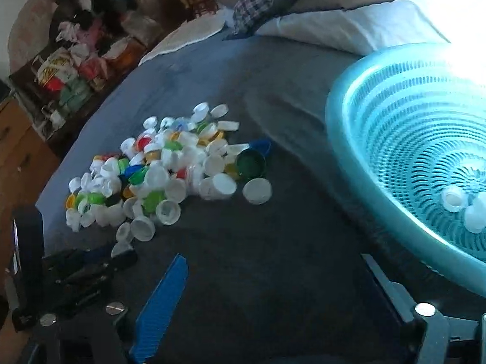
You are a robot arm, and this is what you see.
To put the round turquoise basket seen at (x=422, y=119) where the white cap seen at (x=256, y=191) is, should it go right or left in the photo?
left
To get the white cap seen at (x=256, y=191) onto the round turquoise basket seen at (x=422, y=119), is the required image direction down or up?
up
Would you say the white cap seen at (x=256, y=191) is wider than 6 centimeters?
no
